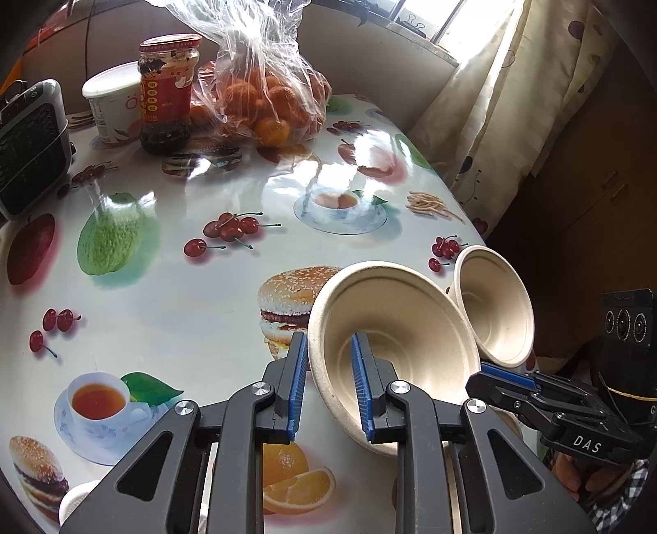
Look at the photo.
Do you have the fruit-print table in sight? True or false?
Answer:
true
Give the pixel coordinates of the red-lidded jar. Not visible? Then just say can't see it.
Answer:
166,90
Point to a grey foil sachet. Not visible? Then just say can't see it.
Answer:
can't see it
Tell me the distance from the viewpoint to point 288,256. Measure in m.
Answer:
0.209 m
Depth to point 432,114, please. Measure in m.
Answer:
0.521 m
